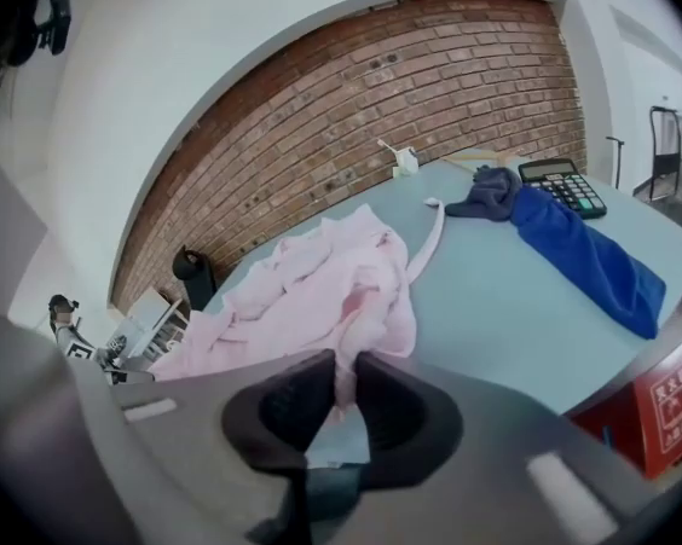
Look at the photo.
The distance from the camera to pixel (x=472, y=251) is 0.216m.
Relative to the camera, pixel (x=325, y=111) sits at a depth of 0.552m.
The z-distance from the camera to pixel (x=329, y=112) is 0.554m.
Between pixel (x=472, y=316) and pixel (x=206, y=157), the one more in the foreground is pixel (x=472, y=316).
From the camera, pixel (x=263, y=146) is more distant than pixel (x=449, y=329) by 0.477m.
